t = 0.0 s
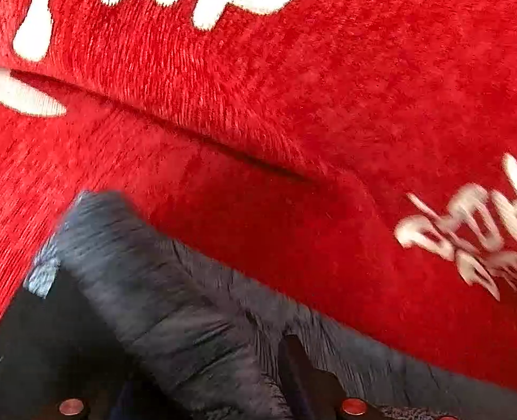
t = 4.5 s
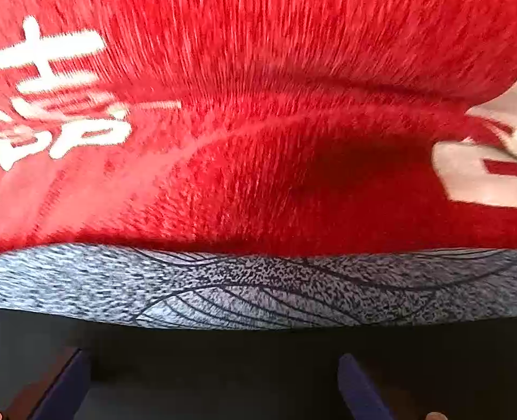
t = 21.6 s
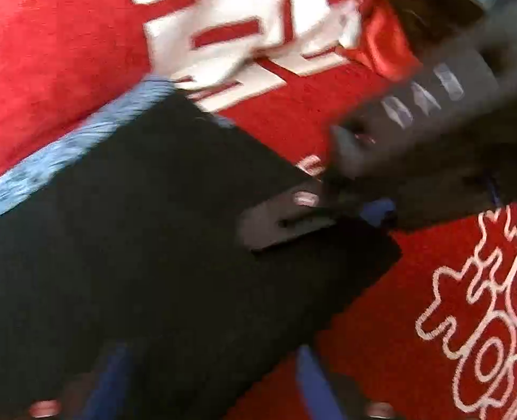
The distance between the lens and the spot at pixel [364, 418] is 7.2 cm.
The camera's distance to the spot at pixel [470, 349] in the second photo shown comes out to 13.8 cm.
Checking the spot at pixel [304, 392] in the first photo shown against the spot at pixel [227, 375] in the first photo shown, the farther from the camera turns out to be the spot at pixel [227, 375] in the first photo shown.
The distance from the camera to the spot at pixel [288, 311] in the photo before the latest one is 14.4 cm.
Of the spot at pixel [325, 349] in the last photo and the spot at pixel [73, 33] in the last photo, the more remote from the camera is the spot at pixel [73, 33] in the last photo.
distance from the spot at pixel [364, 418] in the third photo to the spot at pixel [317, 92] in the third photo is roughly 30.3 cm
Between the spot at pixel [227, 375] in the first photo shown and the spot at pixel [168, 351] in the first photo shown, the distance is 2.3 cm.
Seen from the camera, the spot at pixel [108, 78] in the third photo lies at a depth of 26.8 cm.
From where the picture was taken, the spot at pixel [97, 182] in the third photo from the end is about 17.1 cm away.
